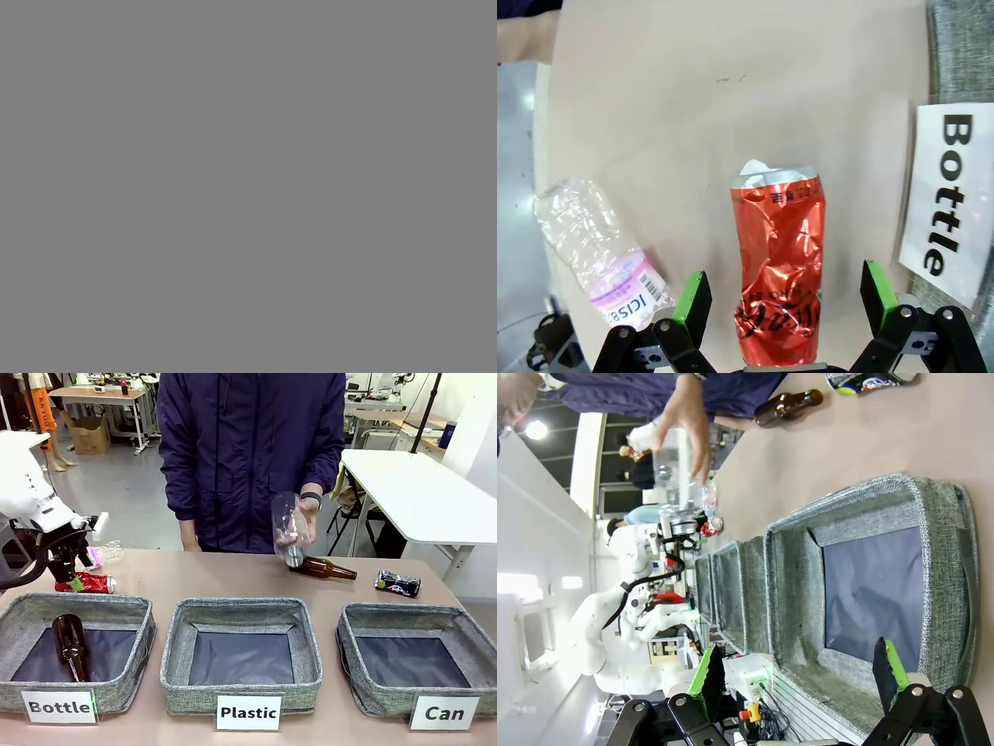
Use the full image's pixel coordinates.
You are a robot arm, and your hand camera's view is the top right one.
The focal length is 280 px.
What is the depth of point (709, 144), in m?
0.187
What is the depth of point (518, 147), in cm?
129.1
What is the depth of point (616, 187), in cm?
20.3
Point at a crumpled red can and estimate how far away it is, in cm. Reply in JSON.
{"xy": [778, 257], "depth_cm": 14.7}
